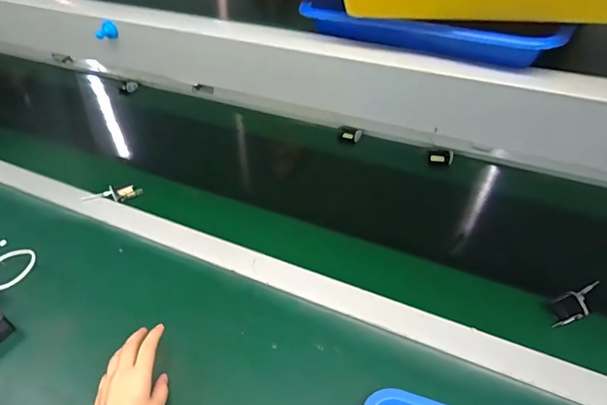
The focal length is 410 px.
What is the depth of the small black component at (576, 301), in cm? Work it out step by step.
Endpoints: (547, 304), (599, 284)
Actual span: about 7.3 cm
Span in the image = sqrt((599 - 547)^2 + (304 - 284)^2) = 56 px
Depth = focal length * actual span / span in the image = 410 * 7.3 / 56 = 53.4 cm
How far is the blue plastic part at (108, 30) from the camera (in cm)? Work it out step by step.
Endpoints: (95, 32), (118, 32)
Actual span: about 2.8 cm
Span in the image = 118 - 95 = 23 px
Depth = focal length * actual span / span in the image = 410 * 2.8 / 23 = 49.9 cm
